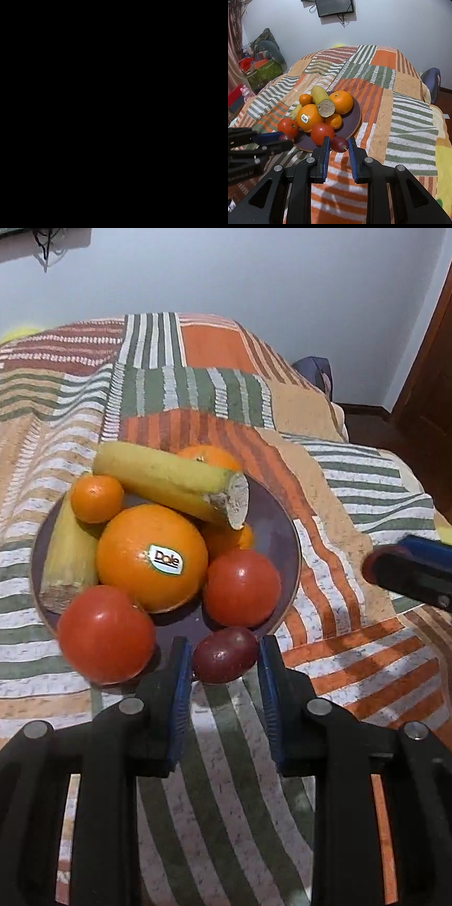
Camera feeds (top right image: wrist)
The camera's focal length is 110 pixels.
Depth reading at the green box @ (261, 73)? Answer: Around 1.101 m
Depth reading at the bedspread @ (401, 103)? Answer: Around 0.253 m
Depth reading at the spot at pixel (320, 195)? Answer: Around 0.133 m
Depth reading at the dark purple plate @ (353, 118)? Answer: Around 0.241 m
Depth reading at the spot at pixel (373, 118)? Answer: Around 0.238 m
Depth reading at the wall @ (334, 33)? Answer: Around 1.011 m
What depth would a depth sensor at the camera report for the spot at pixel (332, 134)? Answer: Around 0.195 m
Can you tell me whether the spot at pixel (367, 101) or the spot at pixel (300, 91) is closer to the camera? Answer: The spot at pixel (367, 101)
